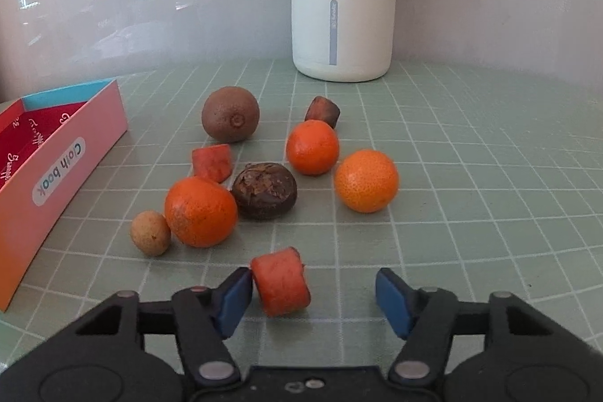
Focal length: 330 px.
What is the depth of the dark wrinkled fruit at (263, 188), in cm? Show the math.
Physical size: about 3.5 cm
Edge pixels: (261, 163), (267, 219)
Apparent size = sqrt((267 - 261)^2 + (219 - 163)^2) = 56 px
Distance from the camera = focal length * physical size / apparent size = 330 * 3.5 / 56 = 20.6 cm
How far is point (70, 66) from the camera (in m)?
0.46
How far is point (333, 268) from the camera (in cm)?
17.6
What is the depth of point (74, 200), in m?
0.22
